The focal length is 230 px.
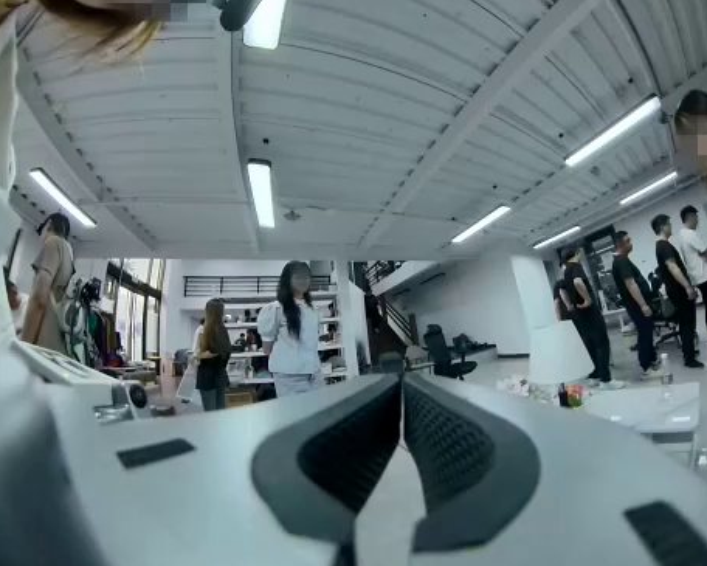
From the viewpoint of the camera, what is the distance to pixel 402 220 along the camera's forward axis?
3.961 m

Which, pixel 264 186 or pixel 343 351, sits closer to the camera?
pixel 264 186

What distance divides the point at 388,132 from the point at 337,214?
1730 millimetres

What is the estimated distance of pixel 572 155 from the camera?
64.64 inches

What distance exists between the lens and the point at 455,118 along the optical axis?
1813mm

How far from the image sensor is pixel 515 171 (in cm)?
256.2

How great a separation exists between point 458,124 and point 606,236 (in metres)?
5.837

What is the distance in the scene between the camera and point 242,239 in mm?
4209

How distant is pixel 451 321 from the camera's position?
6.698m

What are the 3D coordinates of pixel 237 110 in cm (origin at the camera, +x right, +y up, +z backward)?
(-107.7, 146.0, -169.6)

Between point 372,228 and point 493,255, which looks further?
point 493,255

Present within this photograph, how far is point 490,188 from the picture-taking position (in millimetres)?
2989

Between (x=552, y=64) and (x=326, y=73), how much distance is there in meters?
1.976

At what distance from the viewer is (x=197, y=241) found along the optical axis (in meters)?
4.069

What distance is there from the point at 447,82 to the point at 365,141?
3.281 ft

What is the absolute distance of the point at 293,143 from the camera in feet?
7.087

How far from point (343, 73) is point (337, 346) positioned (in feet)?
12.185

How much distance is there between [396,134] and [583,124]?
91.16 inches

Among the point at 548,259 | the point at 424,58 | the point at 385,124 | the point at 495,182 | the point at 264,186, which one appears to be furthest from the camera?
the point at 548,259

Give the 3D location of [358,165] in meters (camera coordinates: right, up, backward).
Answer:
(0.031, 1.366, -2.531)

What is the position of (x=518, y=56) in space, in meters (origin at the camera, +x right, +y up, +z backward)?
(1.171, 1.709, -1.005)

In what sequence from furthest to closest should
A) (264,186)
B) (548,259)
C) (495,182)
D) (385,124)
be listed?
(548,259) > (495,182) > (264,186) > (385,124)
